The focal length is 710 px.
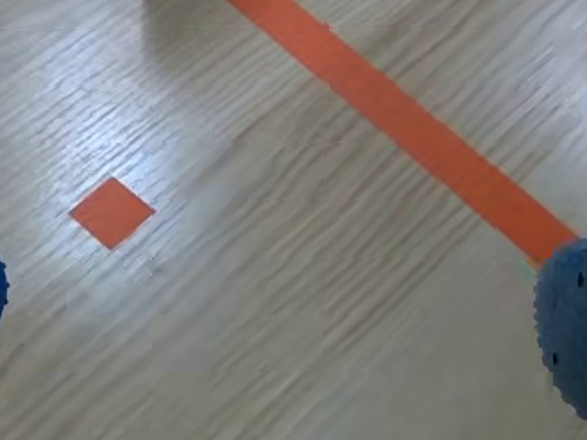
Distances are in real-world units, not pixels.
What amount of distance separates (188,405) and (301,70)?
0.129 m

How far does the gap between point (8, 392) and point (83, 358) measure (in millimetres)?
24

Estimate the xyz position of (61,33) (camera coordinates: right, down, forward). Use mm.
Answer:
(-86, -69, 254)

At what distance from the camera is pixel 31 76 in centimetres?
24.4

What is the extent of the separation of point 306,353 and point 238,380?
0.075ft

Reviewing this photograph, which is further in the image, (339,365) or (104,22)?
(104,22)

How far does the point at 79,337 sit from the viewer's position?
20.7 centimetres

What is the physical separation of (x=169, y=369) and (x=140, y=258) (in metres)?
0.037

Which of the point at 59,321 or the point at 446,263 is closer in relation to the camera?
the point at 59,321

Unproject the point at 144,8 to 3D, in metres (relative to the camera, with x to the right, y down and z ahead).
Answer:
(-0.057, -0.080, 0.265)

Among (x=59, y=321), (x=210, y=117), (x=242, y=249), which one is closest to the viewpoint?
(x=59, y=321)

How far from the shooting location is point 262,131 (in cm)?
24.9

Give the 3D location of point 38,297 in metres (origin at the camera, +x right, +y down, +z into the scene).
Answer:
(-0.079, 0.024, 0.210)

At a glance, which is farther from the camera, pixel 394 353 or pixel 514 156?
pixel 514 156

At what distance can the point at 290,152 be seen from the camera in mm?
247

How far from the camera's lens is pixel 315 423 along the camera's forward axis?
20.8cm

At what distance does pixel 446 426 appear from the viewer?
0.704 feet

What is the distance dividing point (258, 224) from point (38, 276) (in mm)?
73

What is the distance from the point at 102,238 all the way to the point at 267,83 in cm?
8.4

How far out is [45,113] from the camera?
238 millimetres

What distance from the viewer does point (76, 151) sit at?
9.21 inches

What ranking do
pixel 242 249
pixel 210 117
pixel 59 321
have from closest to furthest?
1. pixel 59 321
2. pixel 242 249
3. pixel 210 117

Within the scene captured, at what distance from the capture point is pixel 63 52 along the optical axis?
0.250 metres
